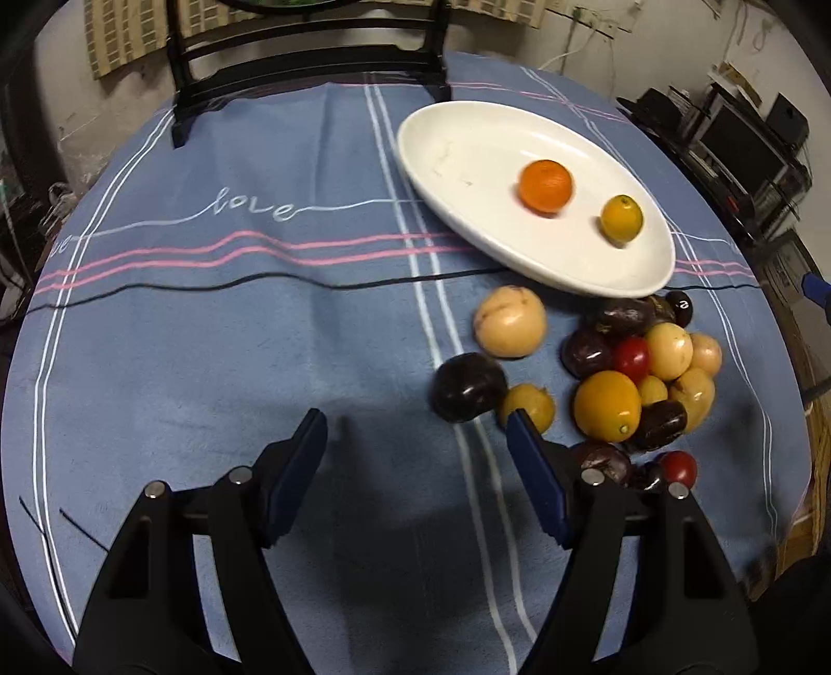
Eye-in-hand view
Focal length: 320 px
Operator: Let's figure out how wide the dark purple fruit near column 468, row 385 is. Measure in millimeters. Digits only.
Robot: 38
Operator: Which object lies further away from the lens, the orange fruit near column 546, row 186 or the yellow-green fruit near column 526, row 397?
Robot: orange fruit
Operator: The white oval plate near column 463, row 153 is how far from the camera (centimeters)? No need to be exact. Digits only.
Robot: 26
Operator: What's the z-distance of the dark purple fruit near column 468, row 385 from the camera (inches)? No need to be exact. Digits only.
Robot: 6
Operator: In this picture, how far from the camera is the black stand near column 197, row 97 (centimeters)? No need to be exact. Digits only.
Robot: 26
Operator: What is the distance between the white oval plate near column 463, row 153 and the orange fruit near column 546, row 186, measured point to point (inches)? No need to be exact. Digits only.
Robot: 4
